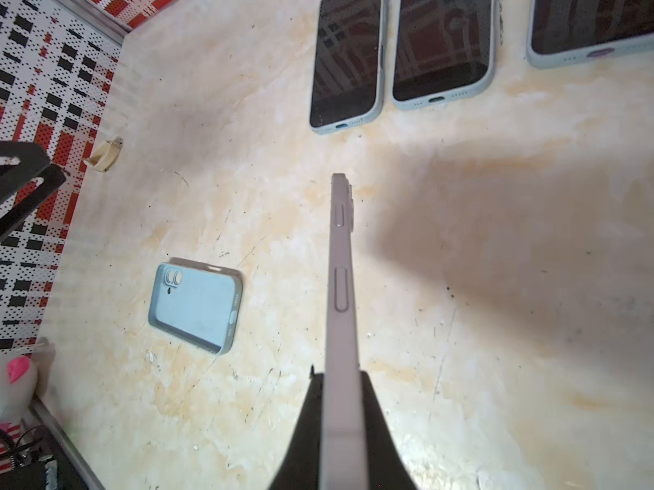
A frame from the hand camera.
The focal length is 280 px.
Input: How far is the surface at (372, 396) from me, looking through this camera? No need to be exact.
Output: 0.08 m
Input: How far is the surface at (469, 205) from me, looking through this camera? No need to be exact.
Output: 0.18 m
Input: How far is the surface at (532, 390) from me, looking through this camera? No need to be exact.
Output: 0.15 m
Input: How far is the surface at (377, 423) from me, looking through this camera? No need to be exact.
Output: 0.07 m
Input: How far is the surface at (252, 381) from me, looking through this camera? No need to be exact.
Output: 0.26 m
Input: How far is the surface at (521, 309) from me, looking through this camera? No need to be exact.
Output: 0.16 m
